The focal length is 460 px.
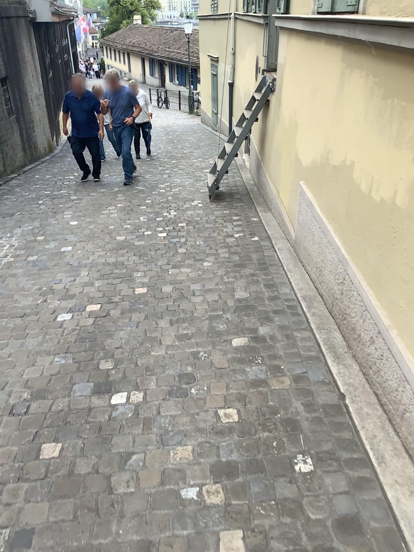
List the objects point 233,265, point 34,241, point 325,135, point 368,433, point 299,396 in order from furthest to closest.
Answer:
1. point 34,241
2. point 233,265
3. point 325,135
4. point 299,396
5. point 368,433

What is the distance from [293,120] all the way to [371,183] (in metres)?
2.00

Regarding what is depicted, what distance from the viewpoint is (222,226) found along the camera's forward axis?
4754 millimetres

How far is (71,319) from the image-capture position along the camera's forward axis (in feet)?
9.90

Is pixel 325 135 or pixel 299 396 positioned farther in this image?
pixel 325 135

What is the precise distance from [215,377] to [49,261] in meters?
2.27

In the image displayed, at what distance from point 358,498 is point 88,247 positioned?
3.28m

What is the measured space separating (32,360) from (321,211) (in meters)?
1.98

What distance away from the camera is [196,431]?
201cm

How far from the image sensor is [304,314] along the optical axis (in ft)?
9.47

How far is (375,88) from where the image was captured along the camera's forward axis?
6.74 feet

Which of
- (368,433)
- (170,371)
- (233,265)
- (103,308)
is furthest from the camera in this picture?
(233,265)

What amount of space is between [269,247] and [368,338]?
2123 mm

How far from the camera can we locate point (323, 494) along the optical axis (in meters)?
1.67

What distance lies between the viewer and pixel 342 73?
98.7 inches

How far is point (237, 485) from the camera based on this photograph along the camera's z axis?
1.72 meters

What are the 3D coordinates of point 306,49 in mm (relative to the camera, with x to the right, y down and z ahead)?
(736, -1620, 3381)

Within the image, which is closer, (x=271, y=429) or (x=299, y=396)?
(x=271, y=429)

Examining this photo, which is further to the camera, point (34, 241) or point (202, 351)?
point (34, 241)

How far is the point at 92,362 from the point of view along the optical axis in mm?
2543

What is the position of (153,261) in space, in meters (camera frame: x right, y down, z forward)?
(-0.45, -0.08, 3.90)

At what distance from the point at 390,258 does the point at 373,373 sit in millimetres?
501

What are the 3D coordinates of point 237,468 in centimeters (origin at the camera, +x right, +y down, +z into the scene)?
(12, 77, 180)
